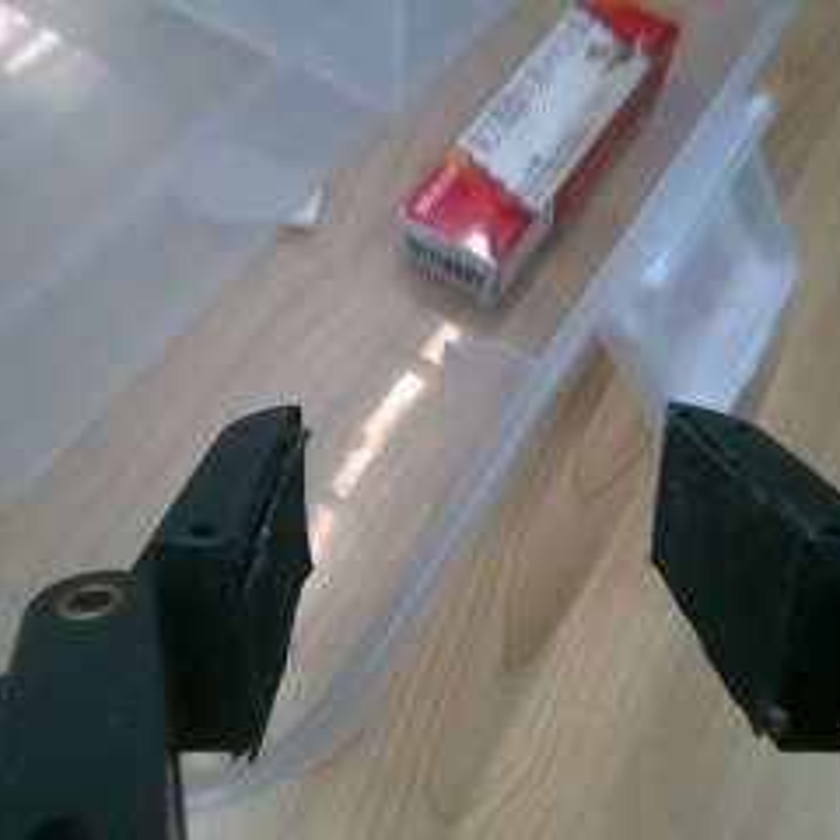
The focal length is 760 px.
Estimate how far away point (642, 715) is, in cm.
20.0
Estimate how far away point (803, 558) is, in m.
0.070
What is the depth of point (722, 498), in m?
0.084
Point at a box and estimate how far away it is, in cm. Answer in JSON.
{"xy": [477, 218], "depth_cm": 24.2}
